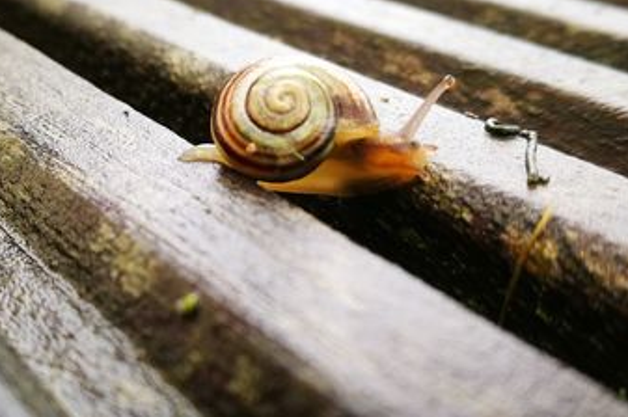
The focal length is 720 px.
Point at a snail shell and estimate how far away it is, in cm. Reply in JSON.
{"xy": [287, 118], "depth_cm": 8.4}
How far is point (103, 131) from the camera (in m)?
0.089
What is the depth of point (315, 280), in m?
0.070
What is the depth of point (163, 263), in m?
0.071
